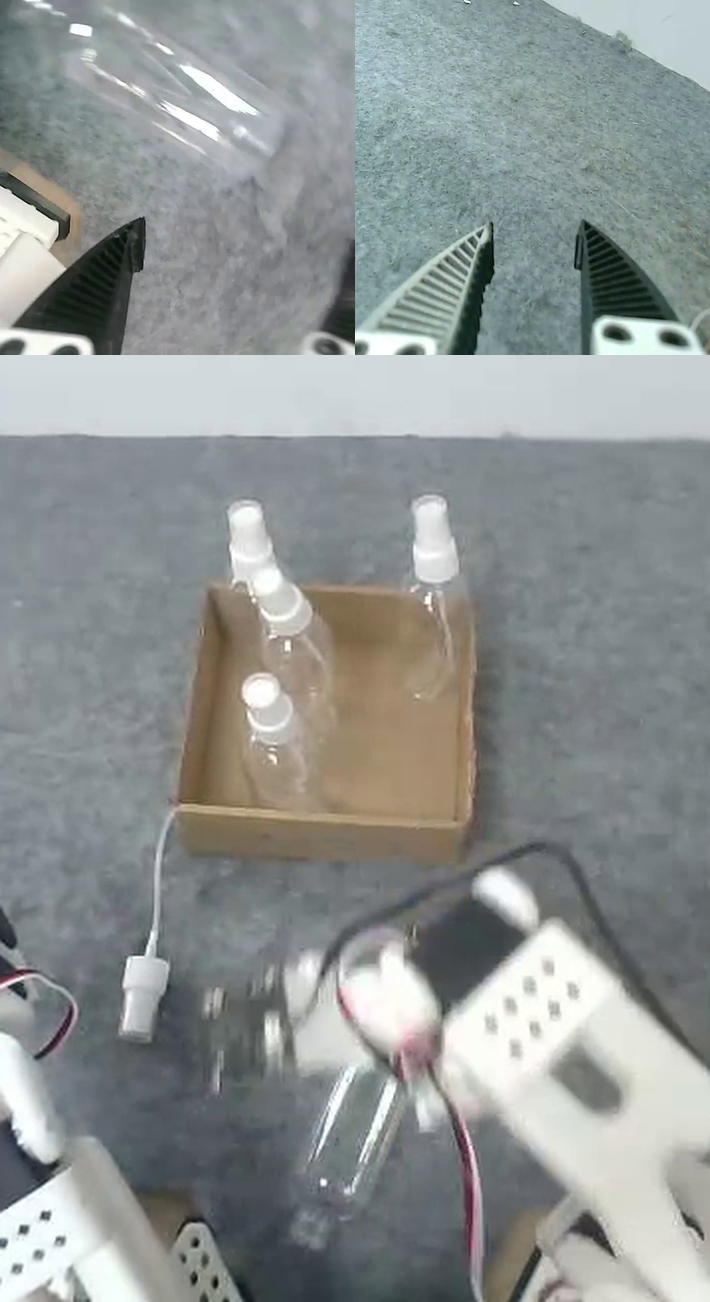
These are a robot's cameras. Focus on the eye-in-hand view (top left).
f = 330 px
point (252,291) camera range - 22 cm
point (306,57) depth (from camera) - 15 cm
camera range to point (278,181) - 18 cm
